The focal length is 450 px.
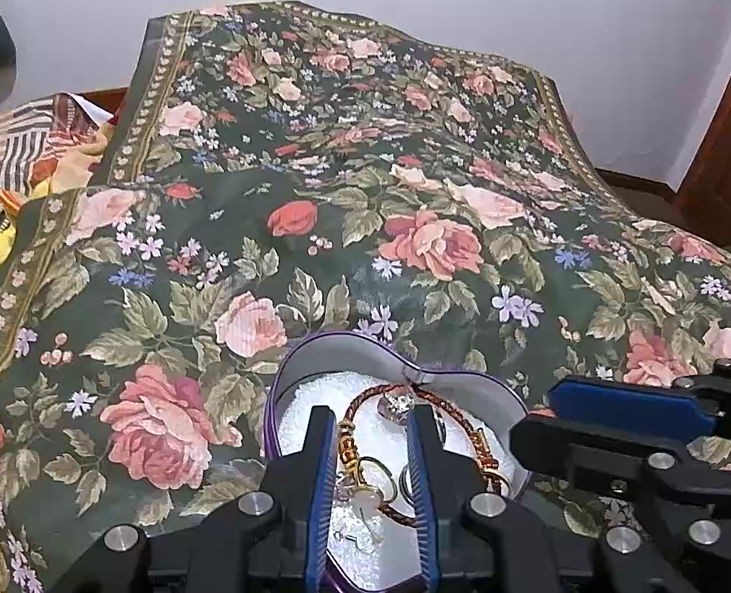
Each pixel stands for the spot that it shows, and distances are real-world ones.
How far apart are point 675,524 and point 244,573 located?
0.282 feet

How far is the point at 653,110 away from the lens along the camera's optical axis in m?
1.649

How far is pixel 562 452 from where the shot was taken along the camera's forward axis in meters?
0.113

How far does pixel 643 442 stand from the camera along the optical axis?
95mm

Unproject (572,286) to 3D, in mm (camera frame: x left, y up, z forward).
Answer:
(-125, 6, 247)

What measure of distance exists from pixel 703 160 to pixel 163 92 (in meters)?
2.316

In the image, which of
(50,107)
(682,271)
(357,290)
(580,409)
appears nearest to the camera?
(580,409)

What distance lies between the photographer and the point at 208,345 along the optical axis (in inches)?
7.85

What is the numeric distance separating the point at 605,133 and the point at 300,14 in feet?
5.372

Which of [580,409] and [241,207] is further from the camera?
[241,207]

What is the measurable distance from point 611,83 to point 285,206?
1901mm

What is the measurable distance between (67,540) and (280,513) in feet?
0.380

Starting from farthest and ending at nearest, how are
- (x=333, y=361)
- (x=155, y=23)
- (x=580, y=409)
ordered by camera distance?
(x=155, y=23), (x=333, y=361), (x=580, y=409)

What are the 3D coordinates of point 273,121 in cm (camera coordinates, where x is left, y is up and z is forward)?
(11.5, 21.9, 51.9)

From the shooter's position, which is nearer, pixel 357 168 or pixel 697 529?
pixel 697 529

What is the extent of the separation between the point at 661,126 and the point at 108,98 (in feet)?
7.364

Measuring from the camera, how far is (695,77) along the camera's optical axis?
1.510m

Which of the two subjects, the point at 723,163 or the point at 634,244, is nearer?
the point at 634,244

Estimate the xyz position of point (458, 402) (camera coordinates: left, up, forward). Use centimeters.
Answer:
(-3.8, -4.3, 17.6)

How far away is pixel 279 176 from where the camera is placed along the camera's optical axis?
284 mm

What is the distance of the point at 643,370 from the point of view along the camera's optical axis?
0.733 feet

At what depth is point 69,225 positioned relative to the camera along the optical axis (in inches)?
9.65

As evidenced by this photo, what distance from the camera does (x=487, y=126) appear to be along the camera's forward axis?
654mm
